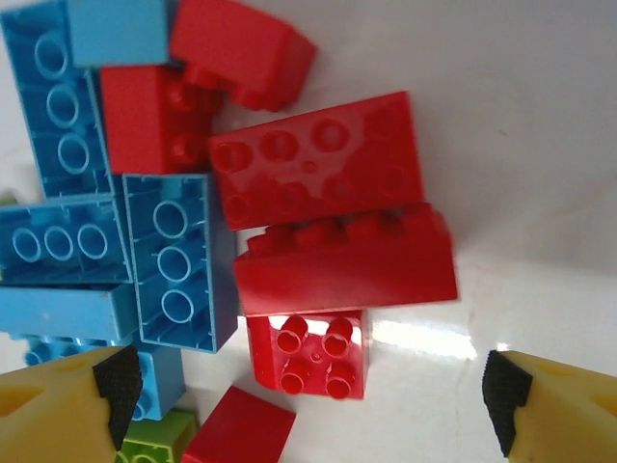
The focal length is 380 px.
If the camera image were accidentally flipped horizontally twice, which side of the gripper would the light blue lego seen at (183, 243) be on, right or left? Left
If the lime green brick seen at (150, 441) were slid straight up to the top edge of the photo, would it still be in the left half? Yes
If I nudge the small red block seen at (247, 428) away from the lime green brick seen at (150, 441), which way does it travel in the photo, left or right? Right
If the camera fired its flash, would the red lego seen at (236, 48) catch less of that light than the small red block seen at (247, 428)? No
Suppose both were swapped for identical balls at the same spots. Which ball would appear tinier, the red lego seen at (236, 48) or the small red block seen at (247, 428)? The small red block
